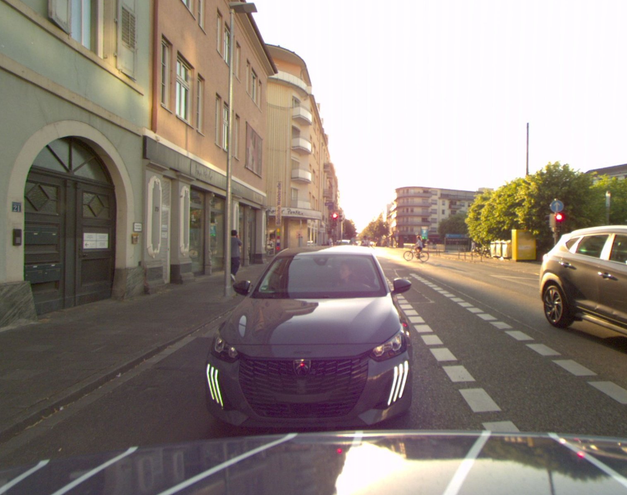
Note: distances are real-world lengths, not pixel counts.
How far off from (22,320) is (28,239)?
53.4 inches

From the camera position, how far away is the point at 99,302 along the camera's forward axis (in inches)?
342

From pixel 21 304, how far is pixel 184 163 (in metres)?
6.22

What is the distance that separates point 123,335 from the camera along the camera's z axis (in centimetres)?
645

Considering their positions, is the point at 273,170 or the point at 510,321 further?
the point at 273,170

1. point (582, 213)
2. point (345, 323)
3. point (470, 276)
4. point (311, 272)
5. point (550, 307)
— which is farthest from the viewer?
point (582, 213)

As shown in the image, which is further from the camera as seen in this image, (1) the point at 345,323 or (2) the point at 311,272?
(2) the point at 311,272

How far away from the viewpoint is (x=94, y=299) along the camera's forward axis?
27.9 ft

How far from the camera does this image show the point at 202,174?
42.2 ft

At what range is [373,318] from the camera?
3442 millimetres

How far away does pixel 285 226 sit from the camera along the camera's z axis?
127 feet

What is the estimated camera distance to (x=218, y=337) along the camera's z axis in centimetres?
329

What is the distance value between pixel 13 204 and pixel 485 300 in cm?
976

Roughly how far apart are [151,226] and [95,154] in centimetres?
218

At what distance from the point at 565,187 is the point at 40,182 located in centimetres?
2698

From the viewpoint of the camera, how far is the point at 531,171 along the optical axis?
1158 inches

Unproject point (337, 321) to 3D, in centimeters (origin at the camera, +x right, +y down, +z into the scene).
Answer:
(24, 66, 336)

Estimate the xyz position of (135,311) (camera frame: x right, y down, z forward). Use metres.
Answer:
(-3.65, 1.35, 8.53)

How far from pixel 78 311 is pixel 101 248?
140cm

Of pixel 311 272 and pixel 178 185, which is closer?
pixel 311 272

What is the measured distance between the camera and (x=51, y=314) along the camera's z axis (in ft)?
24.3

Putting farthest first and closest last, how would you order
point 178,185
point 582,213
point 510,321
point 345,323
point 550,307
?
point 582,213 > point 178,185 > point 510,321 > point 550,307 > point 345,323

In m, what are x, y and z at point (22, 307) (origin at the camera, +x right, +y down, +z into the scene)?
(-4.39, 0.92, 6.44)
